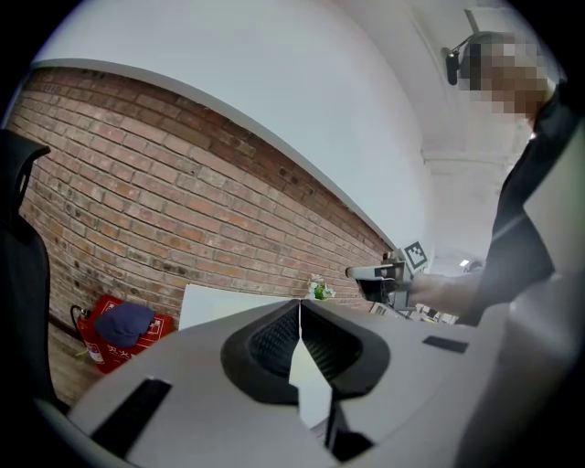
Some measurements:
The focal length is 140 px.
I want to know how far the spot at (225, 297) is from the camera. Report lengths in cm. roughly 55.6 centimeters
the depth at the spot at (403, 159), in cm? roughly 101.3 centimeters
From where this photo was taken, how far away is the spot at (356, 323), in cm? roughly 6.8 centimeters
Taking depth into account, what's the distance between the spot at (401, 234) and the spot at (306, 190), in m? roughly 1.282 meters
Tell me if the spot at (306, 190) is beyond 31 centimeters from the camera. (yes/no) yes
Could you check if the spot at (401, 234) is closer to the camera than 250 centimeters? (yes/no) yes
